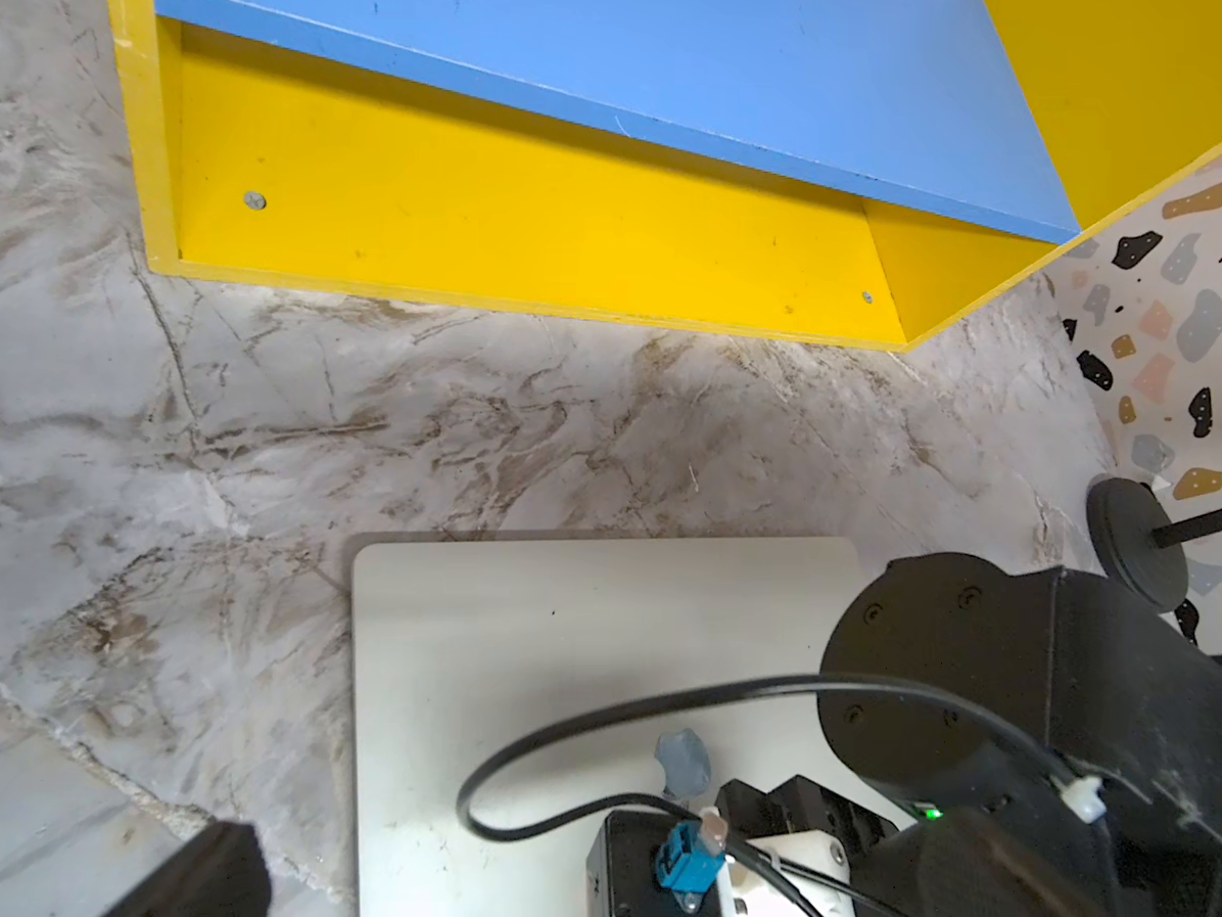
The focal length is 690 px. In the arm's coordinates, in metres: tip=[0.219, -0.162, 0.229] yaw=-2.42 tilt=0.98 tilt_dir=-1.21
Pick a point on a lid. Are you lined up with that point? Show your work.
Lid: pixel (478, 675)
Where the gripper would land if it went straight down: (344, 810)
Error right in the image ≈ 0.049 m
Error up in the image ≈ 0.051 m
Image right, in the arm's axes = (cos(yaw), sin(yaw)) = (cos(-2.42), sin(-2.42)) = (-0.751, -0.661)
Image up, in the arm's axes = (-sin(yaw), cos(yaw)) = (0.661, -0.751)
Move = error right × image right + error up × image up = 0.049 × (-0.751, -0.661) + 0.051 × (0.661, -0.751) = (-0.003, -0.071) m
Target = tip + move = (0.219, -0.162) + (-0.003, -0.071) = (0.216, -0.233) m
Distance to move = √((-0.003)² + (-0.071)²) = 0.071 m
Lined up (within 0.02 m)? 0.071 ≥ 0.02, so no
